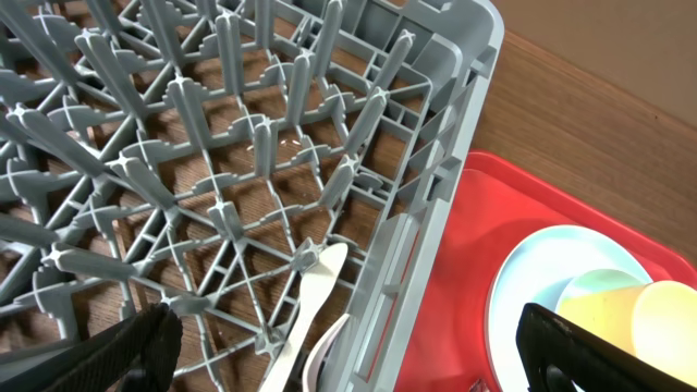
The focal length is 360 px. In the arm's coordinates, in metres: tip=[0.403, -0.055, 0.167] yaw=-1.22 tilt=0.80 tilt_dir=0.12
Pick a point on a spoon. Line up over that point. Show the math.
Spoon: pixel (320, 277)
Going straight down, the gripper lands at: (295, 315)
Gap right in the image: about 0.016 m
Gap up in the image: about 0.025 m
Image right, in the arm's axes = (cos(yaw), sin(yaw)) = (cos(-1.22), sin(-1.22)) = (0.344, -0.939)
Image up, in the arm's axes = (-sin(yaw), cos(yaw)) = (0.939, 0.344)
Move = gap right * image right + gap up * image up = 0.016 * (0.344, -0.939) + 0.025 * (0.939, 0.344) = (0.029, -0.006) m
Goal = tip + move = (0.403, -0.055) + (0.029, -0.006) = (0.432, -0.061) m
Distance to move = sqrt(0.029^2 + (-0.006)^2) = 0.030 m
Lined up before the move (within 0.02 m)? 0.030 >= 0.02, so no
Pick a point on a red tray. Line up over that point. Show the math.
Red tray: pixel (509, 205)
Going straight down, the gripper lands at: (295, 315)
Gap right in the image: about 0.197 m
Gap up in the image: about 0.100 m
Image right, in the arm's axes = (cos(yaw), sin(yaw)) = (cos(-1.22), sin(-1.22)) = (0.344, -0.939)
Image up, in the arm's axes = (-sin(yaw), cos(yaw)) = (0.939, 0.344)
Move = gap right * image right + gap up * image up = 0.197 * (0.344, -0.939) + 0.100 * (0.939, 0.344) = (0.162, -0.151) m
Goal = tip + move = (0.403, -0.055) + (0.162, -0.151) = (0.565, -0.206) m
Distance to move = sqrt(0.162^2 + (-0.151)^2) = 0.221 m
Lined up before the move (within 0.02 m)? 0.221 >= 0.02, so no
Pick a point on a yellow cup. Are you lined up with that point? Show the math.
Yellow cup: pixel (643, 316)
Going straight down, the gripper lands at: (295, 315)
Gap right in the image: about 0.213 m
Gap up in the image: about 0.002 m
Image right, in the arm's axes = (cos(yaw), sin(yaw)) = (cos(-1.22), sin(-1.22)) = (0.344, -0.939)
Image up, in the arm's axes = (-sin(yaw), cos(yaw)) = (0.939, 0.344)
Move = gap right * image right + gap up * image up = 0.213 * (0.344, -0.939) + 0.002 * (0.939, 0.344) = (0.075, -0.199) m
Goal = tip + move = (0.403, -0.055) + (0.075, -0.199) = (0.478, -0.254) m
Distance to move = sqrt(0.075^2 + (-0.199)^2) = 0.213 m
Lined up (within 0.02 m)? 0.213 >= 0.02, so no
